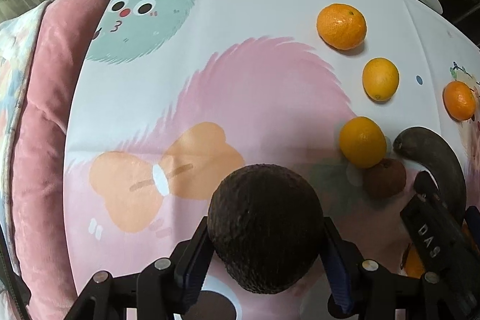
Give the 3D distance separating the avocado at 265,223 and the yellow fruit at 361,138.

3.5 in

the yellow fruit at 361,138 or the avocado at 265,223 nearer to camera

the avocado

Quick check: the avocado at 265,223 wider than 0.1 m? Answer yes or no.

no

